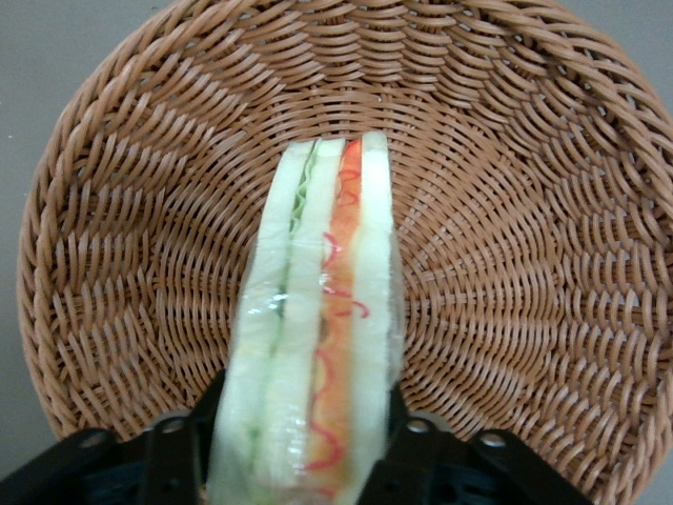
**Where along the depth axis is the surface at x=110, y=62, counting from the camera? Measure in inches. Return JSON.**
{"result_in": 6.2}

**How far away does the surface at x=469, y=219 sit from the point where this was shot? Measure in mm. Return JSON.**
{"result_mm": 199}

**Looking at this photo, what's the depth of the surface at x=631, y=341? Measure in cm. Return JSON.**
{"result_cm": 18.1}

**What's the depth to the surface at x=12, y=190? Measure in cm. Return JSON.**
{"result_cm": 22.3}

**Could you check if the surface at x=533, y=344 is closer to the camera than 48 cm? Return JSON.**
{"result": true}

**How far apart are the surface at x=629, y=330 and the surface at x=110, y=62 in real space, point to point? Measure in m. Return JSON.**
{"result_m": 0.247}

